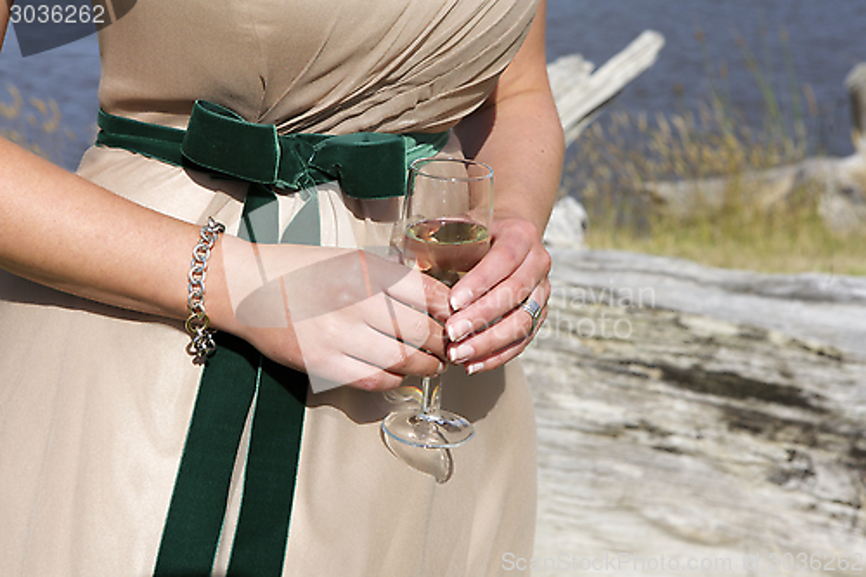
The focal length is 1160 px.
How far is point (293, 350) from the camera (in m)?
0.646
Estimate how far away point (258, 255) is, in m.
0.647
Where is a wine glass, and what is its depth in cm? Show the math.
Pixel: (445, 259)
Edges: (425, 446), (452, 158)
Size in pixels = √((452 − 425)² + (446 − 158)²) = 289 px
True size ≈ 17.1 cm
Distance from the camera = focal length × true size ÷ size in pixels = 1160 × 17.1 ÷ 289 = 68.6 cm
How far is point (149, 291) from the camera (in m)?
0.639
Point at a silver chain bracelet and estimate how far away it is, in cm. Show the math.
Pixel: (198, 295)
Edges: (196, 363), (208, 217)
Size in pixels = √((208 − 196)² + (363 − 217)²) = 146 px
True size ≈ 8.2 cm
Distance from the camera = focal length × true size ÷ size in pixels = 1160 × 8.2 ÷ 146 = 65.2 cm
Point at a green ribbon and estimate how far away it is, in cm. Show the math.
Pixel: (232, 354)
Edges: (229, 572), (274, 129)
Size in pixels = √((274 − 229)² + (572 − 129)²) = 445 px
True size ≈ 25.5 cm
Distance from the camera = focal length × true size ÷ size in pixels = 1160 × 25.5 ÷ 445 = 66.5 cm
